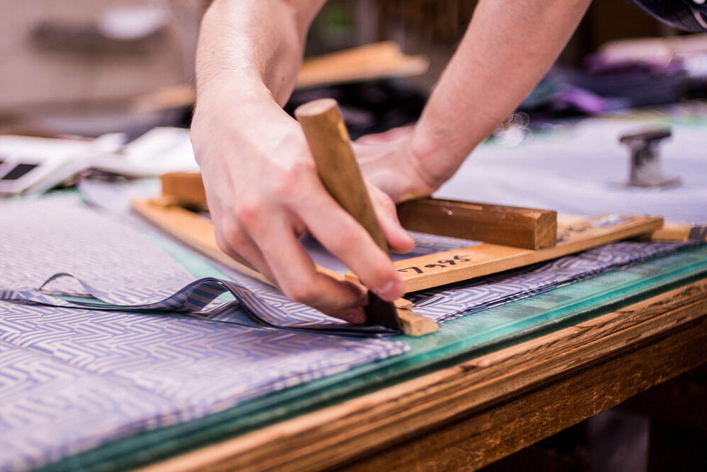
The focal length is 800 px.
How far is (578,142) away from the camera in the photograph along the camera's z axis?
1.69 metres

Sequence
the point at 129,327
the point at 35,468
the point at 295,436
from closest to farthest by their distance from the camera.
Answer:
1. the point at 35,468
2. the point at 295,436
3. the point at 129,327

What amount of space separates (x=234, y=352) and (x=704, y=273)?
441 mm

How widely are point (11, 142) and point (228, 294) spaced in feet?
2.98

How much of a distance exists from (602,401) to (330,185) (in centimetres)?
30

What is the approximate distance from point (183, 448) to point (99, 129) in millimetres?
1478

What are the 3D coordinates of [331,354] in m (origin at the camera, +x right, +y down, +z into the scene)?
(-0.01, 0.07, 0.45)

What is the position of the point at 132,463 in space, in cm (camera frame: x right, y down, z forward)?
(-9, 10, 34)

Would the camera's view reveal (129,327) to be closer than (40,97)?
Yes

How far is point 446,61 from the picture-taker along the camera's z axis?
11.9 ft

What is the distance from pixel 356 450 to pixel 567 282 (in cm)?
28

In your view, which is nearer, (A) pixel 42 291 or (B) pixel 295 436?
(B) pixel 295 436

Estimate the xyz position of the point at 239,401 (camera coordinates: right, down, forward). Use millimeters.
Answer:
(-55, 80, 387)

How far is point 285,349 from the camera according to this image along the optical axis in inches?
18.2

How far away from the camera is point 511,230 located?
67cm

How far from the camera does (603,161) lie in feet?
4.59

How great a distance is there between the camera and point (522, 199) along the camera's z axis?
1.03 meters

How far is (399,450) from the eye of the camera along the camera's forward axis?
452mm

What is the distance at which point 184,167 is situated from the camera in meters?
1.26

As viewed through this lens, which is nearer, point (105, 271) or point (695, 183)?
point (105, 271)

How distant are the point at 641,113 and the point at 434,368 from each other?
1.95 m

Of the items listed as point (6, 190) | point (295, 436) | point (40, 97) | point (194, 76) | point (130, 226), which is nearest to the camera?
point (295, 436)

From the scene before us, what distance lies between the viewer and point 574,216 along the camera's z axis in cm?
83
